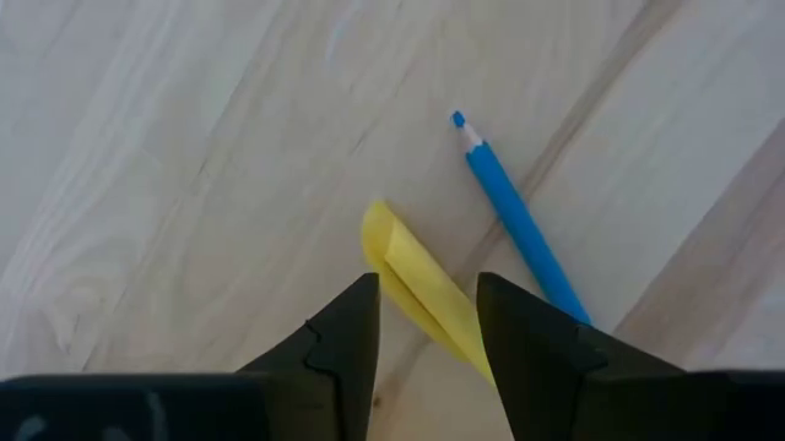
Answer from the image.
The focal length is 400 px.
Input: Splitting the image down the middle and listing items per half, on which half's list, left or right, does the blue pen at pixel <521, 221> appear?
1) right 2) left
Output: 1
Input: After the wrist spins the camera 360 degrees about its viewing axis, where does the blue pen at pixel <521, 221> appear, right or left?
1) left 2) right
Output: 2
